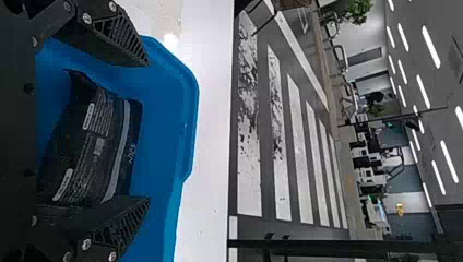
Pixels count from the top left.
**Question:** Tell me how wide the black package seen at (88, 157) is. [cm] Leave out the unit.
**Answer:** 7.1

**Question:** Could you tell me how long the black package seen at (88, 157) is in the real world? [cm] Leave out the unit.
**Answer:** 10.0

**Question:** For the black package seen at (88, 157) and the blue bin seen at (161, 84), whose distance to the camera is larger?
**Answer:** blue bin

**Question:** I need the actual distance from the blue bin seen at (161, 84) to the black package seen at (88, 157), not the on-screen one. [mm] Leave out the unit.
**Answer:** 112

